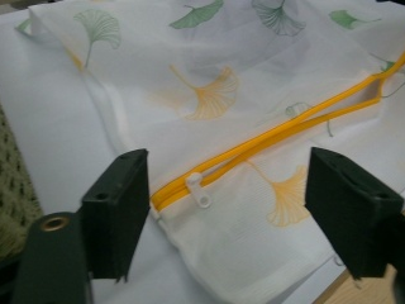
Find which of the orange zip at (304, 114) and pixel (43, 11) lies farther from the camera.
Answer:
Pixel (43, 11).
Find which of pixel (364, 71) and pixel (121, 247) lies farther from the camera.
Answer:
Pixel (364, 71).
Find which of pixel (97, 171) and pixel (146, 258) lies farther from the camera.
Answer:
Pixel (97, 171).
